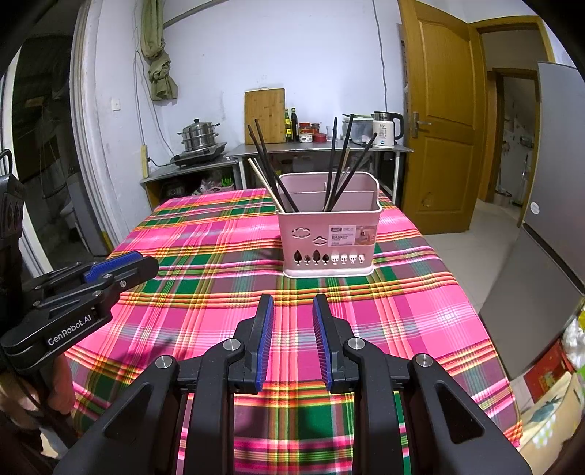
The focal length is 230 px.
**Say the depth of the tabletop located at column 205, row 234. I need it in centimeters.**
49.9cm

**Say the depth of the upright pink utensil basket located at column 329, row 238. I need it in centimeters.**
31.7cm

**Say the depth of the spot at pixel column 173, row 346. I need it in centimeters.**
25.2cm

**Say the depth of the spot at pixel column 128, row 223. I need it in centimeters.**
122.4cm

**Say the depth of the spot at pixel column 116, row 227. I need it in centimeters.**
114.6cm

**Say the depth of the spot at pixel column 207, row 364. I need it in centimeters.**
6.8cm

